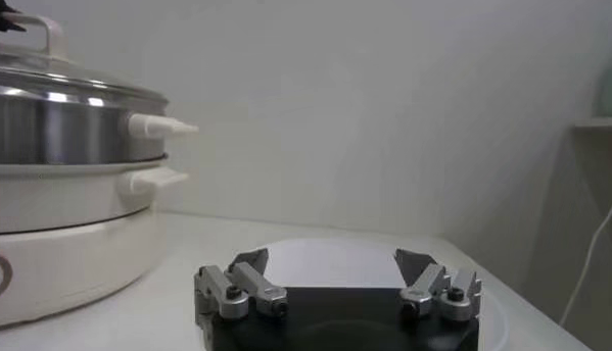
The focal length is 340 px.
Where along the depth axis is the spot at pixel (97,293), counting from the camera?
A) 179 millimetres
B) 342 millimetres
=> B
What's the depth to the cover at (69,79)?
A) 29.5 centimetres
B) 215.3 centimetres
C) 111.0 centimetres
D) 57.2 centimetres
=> A
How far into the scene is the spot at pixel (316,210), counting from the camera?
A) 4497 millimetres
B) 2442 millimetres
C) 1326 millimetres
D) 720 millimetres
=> D
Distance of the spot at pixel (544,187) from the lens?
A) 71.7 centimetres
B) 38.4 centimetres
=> A
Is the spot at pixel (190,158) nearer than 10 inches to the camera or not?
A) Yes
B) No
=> B
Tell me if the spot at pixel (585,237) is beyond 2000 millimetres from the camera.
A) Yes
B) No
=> B
